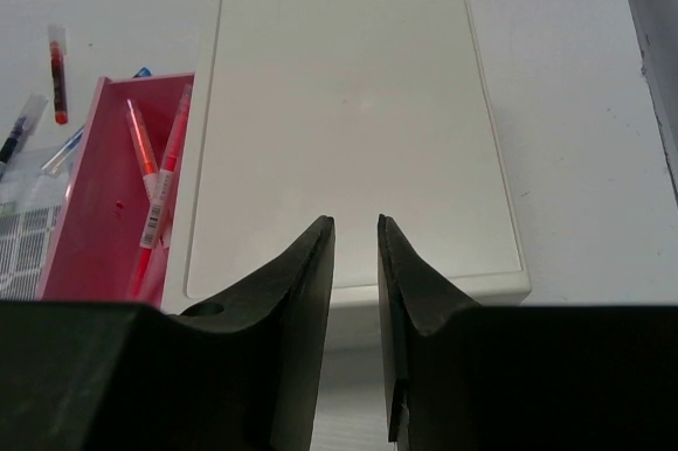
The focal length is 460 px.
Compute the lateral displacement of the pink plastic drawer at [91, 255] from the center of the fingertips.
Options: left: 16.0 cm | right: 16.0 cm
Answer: left: 16.0 cm
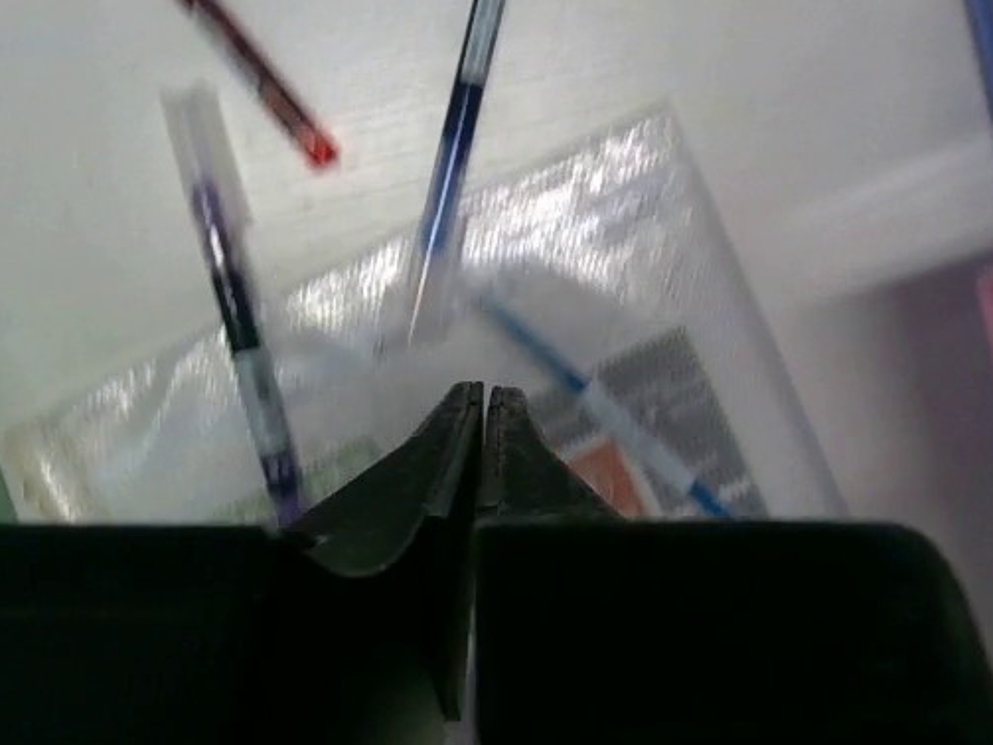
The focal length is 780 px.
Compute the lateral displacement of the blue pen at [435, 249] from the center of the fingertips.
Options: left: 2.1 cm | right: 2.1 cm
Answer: left: 2.1 cm
